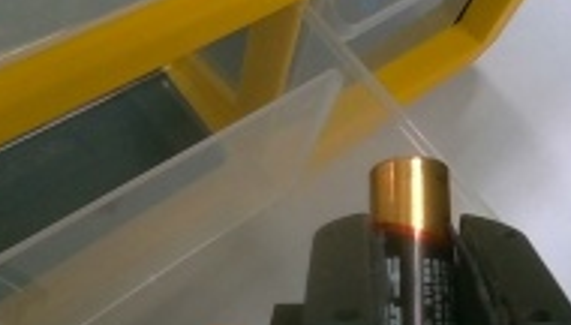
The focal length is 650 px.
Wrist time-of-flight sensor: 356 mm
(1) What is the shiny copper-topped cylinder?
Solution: A battery
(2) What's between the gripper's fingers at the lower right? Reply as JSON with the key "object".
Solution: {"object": "battery"}
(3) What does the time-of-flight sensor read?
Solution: The time-of-flight sensor reads 356 mm.
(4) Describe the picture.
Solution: A gripper's dark fingers hold an upright battery beside a yellow-framed structure with clear plastic panels, on a pale surface.
(5) I'd like to know how much farther the point at x=290, y=200 is than the point at x=371, y=281 from where the camera is. Use a full sentence.
Solution: Compared with the point at x=371, y=281, the point at x=290, y=200 is farther from the lens by 0.181 m.
(6) Which one's further back, the point at x=566, y=182 or the point at x=106, y=314? Use a full sentence.
Solution: Between the point at x=566, y=182 and the point at x=106, y=314, the more distant from the lens is the point at x=566, y=182.
